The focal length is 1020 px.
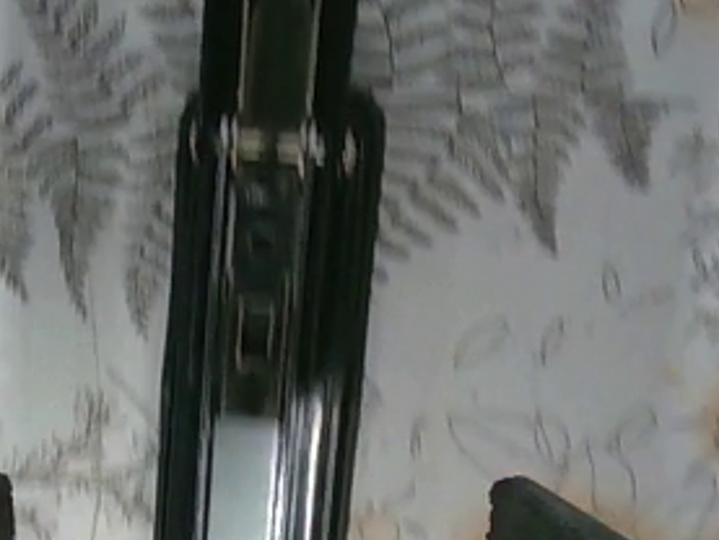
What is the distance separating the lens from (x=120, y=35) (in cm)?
18.9

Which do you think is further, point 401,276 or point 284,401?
point 401,276

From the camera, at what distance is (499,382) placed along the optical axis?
7.93 inches

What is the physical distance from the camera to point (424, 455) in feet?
0.675

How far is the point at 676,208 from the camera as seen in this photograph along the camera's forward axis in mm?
192

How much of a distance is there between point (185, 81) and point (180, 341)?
4.8 cm

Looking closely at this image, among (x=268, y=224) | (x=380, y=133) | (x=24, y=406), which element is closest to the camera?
(x=268, y=224)

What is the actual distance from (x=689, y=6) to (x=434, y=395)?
83 mm

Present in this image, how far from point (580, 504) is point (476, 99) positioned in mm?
83

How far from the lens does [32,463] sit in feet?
0.692

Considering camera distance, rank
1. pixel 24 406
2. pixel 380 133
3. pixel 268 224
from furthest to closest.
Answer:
1. pixel 24 406
2. pixel 380 133
3. pixel 268 224

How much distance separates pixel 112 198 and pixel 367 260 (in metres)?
0.051

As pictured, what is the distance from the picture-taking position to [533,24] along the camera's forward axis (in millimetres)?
186

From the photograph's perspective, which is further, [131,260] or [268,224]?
[131,260]

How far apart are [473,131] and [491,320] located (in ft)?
0.118

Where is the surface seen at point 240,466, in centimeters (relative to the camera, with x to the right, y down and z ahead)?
(-2.1, 3.5, 17.8)

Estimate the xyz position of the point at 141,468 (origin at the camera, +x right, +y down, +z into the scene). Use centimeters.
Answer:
(-4.6, 4.2, 21.0)

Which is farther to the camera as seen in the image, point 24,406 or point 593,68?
point 24,406

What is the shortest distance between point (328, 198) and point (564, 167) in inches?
1.93

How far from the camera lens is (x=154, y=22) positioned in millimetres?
189

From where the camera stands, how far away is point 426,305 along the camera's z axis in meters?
0.199

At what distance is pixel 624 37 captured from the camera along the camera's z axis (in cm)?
18.6

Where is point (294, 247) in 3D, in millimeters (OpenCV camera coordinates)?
(-11, -3, 168)
